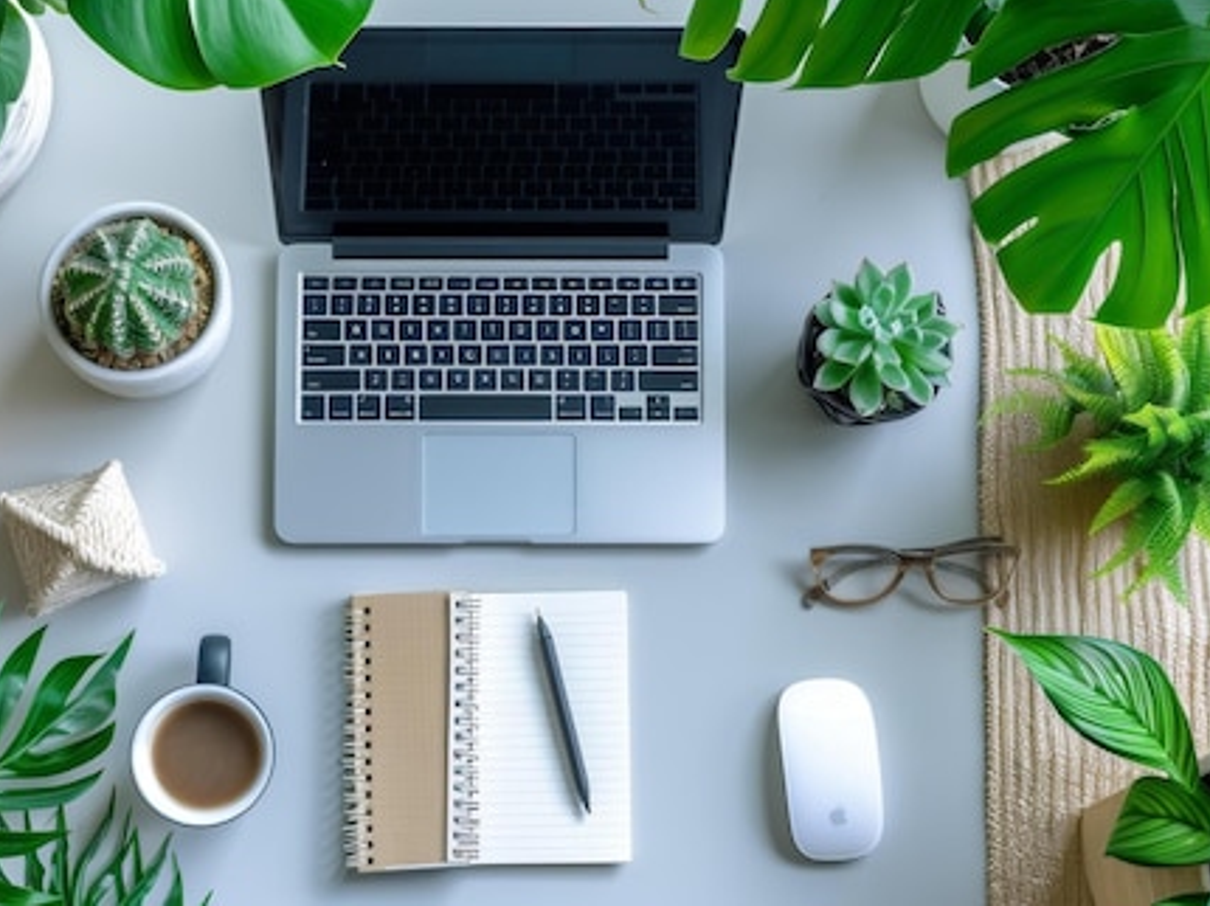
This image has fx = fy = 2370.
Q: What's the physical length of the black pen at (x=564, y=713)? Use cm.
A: Around 13 cm
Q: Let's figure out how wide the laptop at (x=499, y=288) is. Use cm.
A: Around 29 cm
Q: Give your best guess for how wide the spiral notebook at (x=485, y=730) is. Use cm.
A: Around 19 cm
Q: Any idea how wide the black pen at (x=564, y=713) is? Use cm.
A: Around 1 cm
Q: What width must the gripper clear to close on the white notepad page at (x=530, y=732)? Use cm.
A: Around 12 cm
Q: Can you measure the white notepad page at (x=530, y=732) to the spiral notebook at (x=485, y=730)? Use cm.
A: Around 3 cm
